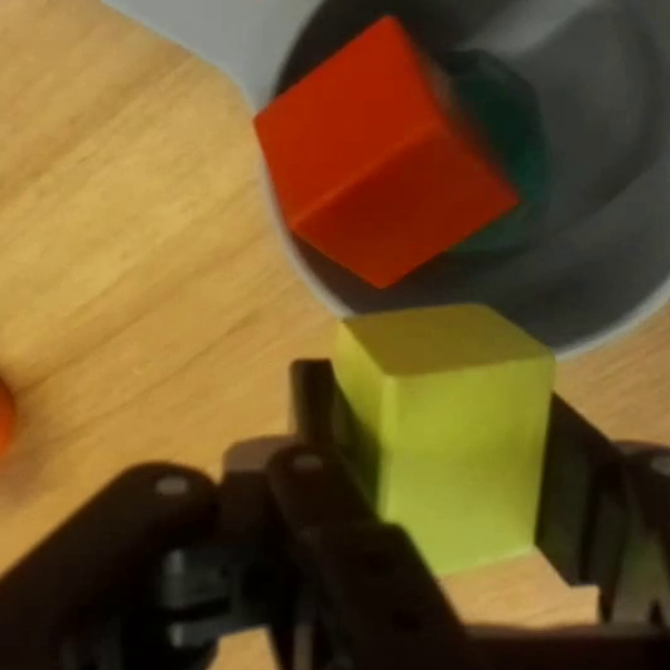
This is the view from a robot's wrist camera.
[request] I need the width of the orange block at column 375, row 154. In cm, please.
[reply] 3.3 cm
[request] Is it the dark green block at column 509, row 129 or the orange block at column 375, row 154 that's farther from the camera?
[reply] the dark green block
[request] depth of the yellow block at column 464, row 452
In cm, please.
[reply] 14.2 cm
